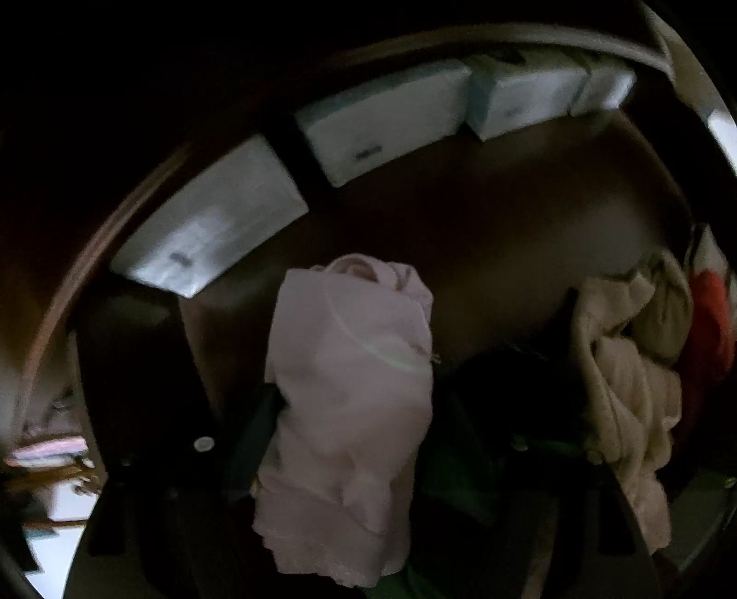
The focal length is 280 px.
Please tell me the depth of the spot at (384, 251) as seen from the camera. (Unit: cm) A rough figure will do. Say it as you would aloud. thirteen centimetres
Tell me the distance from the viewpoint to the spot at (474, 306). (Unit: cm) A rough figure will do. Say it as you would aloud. twelve centimetres
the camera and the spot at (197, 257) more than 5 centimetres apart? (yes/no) yes
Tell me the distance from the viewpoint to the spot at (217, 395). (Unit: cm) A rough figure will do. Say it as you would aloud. thirteen centimetres
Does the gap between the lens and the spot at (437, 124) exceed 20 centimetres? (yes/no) no
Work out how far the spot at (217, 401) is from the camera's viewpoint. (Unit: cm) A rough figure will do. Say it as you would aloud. thirteen centimetres
